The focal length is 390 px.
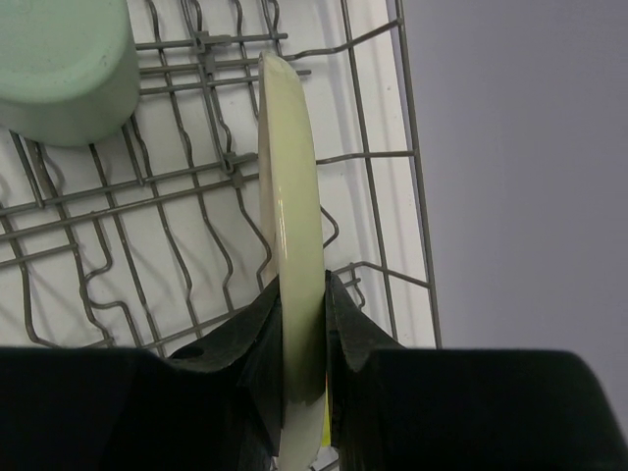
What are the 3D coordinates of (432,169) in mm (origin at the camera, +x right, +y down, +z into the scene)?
(105, -61, 367)

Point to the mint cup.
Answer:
[59,69]

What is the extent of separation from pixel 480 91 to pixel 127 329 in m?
0.32

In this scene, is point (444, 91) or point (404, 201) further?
point (404, 201)

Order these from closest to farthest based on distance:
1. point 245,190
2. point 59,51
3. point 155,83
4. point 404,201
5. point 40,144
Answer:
1. point 59,51
2. point 40,144
3. point 155,83
4. point 245,190
5. point 404,201

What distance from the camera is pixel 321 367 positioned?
0.12 metres

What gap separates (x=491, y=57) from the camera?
0.28 m

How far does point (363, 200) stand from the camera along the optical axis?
14.41 inches

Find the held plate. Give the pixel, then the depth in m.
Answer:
(289, 245), 0.113 m

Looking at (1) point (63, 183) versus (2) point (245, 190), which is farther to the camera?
(2) point (245, 190)

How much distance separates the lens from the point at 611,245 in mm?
254

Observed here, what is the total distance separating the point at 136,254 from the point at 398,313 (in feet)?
0.86

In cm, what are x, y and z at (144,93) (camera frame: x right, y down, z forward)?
(-11.8, -9.4, 25.6)

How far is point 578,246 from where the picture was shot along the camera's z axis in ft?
0.90

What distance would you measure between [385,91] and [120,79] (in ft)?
0.85

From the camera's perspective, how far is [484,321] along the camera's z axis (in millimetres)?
375

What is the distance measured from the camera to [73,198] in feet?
0.81

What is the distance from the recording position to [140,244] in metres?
0.27

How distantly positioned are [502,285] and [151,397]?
354mm
